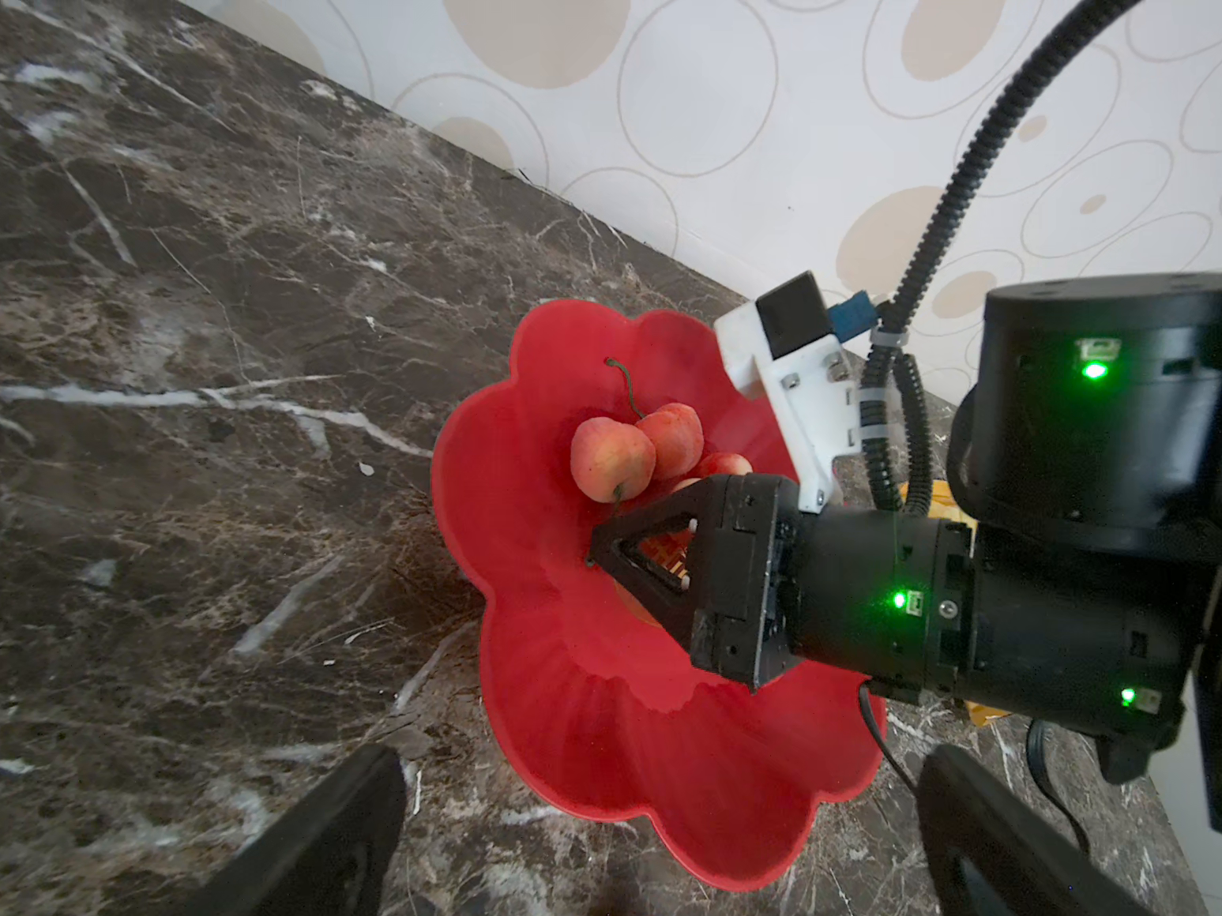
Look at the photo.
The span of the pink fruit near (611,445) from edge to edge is 4 centimeters.
